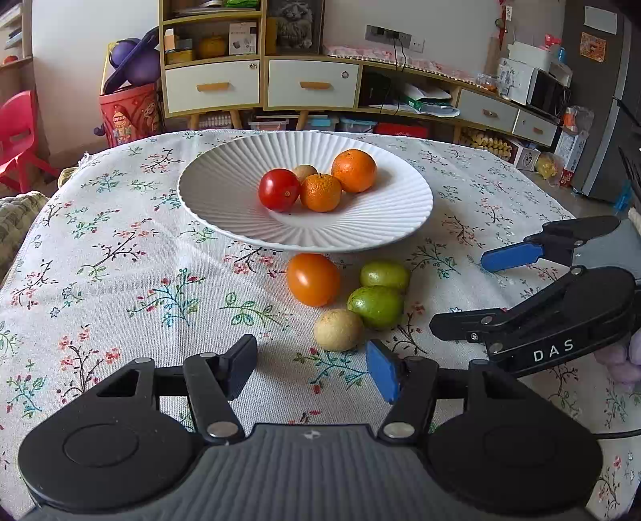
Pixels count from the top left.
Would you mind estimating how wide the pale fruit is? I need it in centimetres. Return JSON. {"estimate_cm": 2.8}
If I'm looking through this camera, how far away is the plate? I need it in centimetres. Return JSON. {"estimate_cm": 25.1}
